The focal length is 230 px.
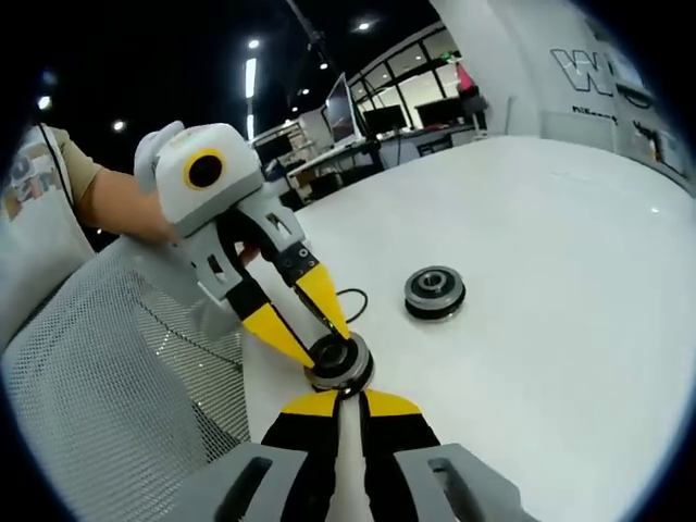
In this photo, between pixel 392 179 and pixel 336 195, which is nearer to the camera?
pixel 392 179

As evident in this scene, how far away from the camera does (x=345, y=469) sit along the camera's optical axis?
87 mm

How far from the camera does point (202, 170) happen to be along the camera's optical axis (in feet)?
0.306

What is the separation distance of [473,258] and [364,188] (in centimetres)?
39.7

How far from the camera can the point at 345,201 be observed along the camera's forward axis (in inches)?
18.64

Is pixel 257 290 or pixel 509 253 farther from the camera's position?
pixel 509 253

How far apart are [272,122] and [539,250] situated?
4975 millimetres

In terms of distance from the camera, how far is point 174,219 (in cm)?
9.5

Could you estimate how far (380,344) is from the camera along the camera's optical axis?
150 mm

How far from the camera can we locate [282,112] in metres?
3.582

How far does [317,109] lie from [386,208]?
4776 millimetres

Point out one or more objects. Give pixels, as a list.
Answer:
- rubber ring (361,381)

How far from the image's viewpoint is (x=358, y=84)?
3247mm

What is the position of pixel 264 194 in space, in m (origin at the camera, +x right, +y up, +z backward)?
(-0.059, 0.057, -0.144)

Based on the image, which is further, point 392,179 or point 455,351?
point 392,179

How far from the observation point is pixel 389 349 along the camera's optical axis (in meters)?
0.143

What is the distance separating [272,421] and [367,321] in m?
0.101

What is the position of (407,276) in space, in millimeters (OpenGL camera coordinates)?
(49, 0, -197)
